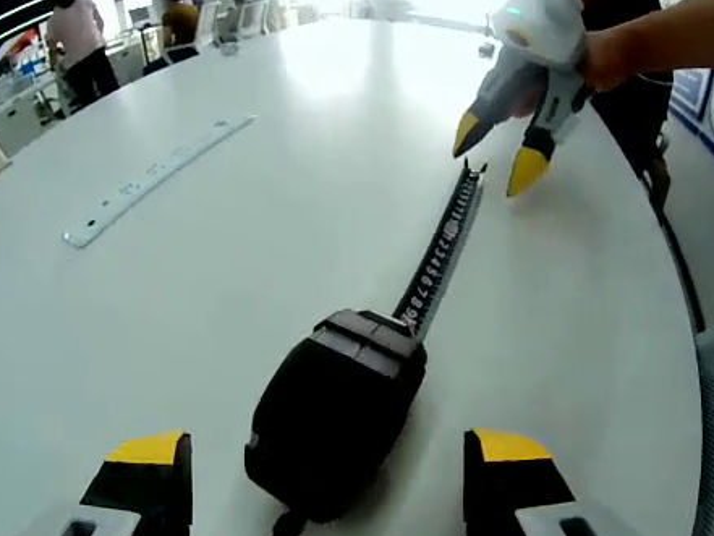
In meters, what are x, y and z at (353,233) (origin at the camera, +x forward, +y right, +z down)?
(0.270, -0.003, -0.027)

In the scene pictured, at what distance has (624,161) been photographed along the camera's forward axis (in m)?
0.437

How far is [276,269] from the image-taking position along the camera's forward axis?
9.54 inches

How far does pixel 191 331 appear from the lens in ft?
0.666

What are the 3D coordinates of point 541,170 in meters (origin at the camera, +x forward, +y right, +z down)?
(0.265, 0.165, -0.086)

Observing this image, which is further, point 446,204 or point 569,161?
point 569,161

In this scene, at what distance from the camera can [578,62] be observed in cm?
21.8

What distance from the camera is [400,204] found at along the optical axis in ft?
0.982

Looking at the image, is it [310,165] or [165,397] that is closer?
[165,397]

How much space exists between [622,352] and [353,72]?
66.4cm

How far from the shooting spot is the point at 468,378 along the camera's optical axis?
0.617 feet

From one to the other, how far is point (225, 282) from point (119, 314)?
0.088m

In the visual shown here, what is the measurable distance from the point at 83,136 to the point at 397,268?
635 millimetres

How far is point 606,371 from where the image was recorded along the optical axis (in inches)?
7.33

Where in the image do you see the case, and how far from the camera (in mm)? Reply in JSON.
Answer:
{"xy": [331, 407], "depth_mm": 97}

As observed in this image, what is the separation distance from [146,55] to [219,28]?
2.600ft

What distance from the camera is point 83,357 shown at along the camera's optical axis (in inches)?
7.07

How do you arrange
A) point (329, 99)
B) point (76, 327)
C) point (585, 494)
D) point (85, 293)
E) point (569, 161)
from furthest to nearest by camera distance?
point (329, 99), point (569, 161), point (85, 293), point (76, 327), point (585, 494)
